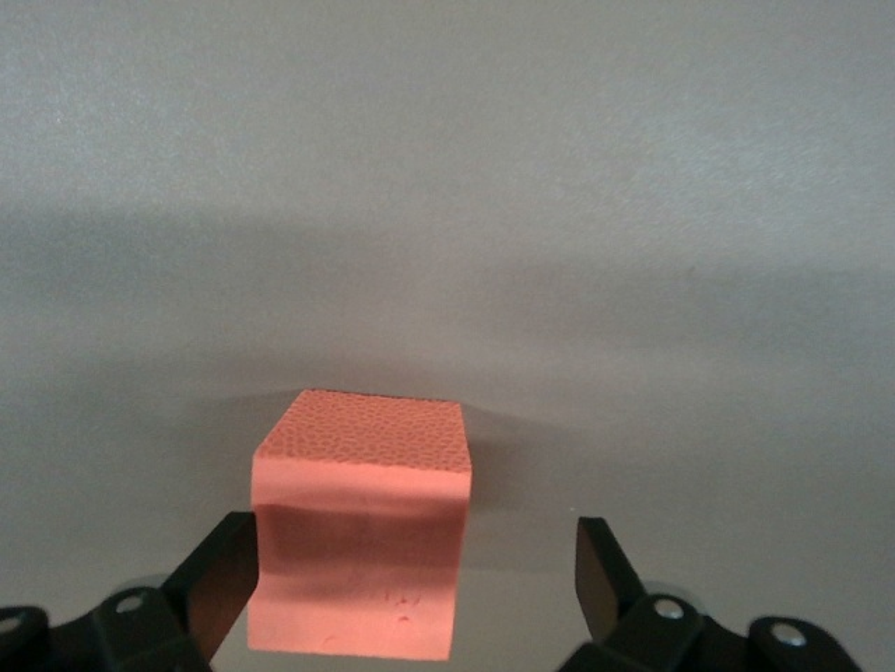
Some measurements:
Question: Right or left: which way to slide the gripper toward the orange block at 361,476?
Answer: Left.

